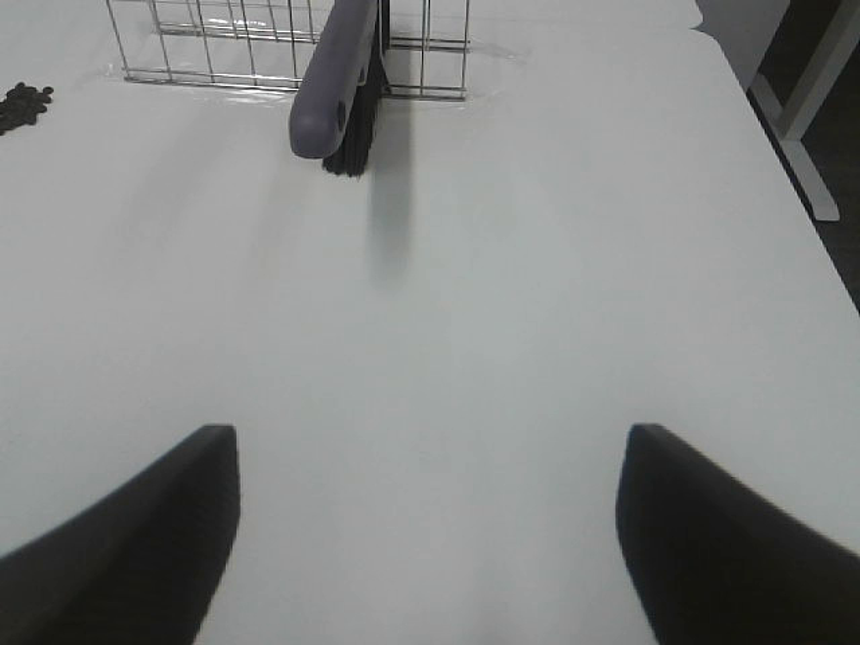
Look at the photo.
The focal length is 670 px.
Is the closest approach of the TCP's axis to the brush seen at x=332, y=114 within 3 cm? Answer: No.
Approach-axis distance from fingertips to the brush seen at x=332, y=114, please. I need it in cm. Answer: 27.3 cm.
